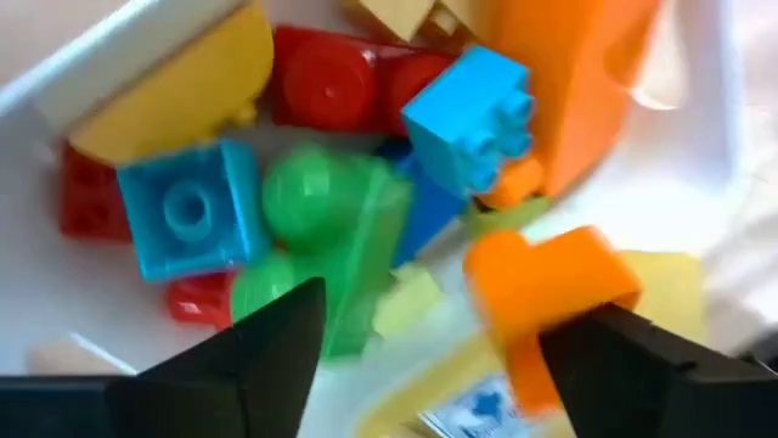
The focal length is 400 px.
Measured from the gripper's fingertips, the farther of the yellow block at (182, 90) and the green block at (327, 231) is the yellow block.
Relative to the gripper's fingertips, the closer of the orange block at (543, 290) and the blue block at (186, 219) is the orange block.
